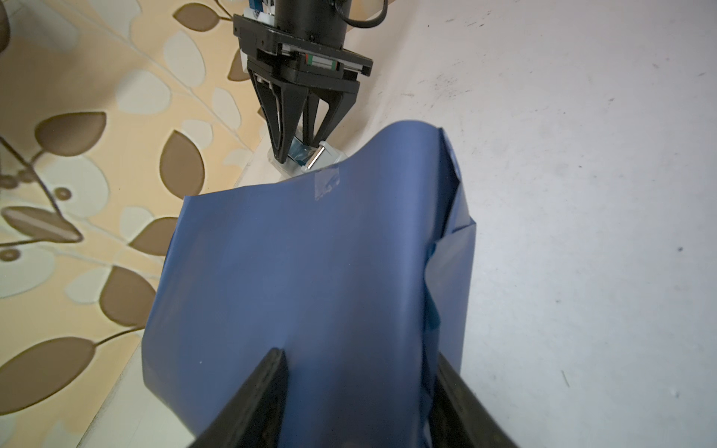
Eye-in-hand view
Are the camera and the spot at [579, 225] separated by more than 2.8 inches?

Yep

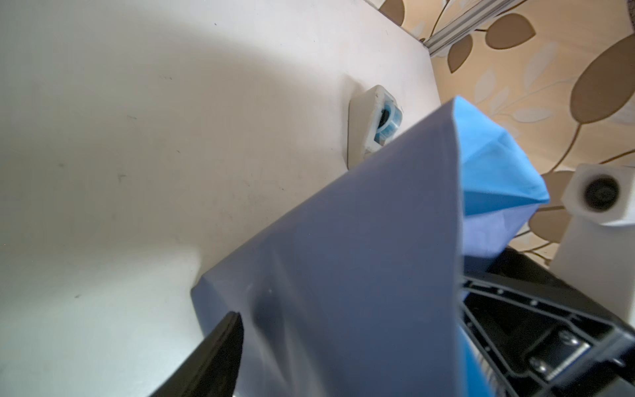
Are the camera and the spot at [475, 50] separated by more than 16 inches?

Yep

